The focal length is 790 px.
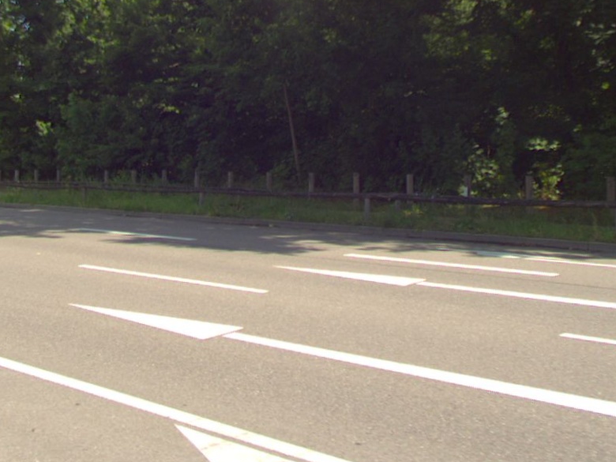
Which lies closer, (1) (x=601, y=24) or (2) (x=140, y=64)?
(1) (x=601, y=24)

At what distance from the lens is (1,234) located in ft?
46.7

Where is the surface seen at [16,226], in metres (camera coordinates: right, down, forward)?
(-6.22, -0.07, 16.39)

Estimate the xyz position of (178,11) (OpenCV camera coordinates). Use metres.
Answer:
(-5.06, -8.36, 30.00)

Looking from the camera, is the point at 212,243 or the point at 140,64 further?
the point at 140,64

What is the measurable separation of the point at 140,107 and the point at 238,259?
2364 centimetres

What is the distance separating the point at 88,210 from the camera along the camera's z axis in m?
21.1

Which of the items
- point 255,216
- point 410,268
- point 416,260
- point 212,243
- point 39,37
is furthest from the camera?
point 39,37

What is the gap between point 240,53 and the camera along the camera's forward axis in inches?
979

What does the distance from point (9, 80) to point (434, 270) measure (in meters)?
29.8

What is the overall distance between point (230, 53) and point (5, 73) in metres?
16.4

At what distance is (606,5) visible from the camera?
22.1m

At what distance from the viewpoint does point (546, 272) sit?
10.1 meters

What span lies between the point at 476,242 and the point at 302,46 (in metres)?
8.35

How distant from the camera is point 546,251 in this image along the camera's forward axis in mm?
13036

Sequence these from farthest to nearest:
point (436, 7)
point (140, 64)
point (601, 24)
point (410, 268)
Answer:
point (140, 64), point (436, 7), point (601, 24), point (410, 268)

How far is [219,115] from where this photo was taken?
28484 millimetres

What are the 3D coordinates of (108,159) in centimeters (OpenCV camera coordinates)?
(-749, -257, 2884)

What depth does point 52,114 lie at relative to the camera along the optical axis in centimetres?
3408

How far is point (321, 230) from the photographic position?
16.5 meters

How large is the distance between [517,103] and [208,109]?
1211 cm

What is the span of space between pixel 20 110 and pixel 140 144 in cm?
1055
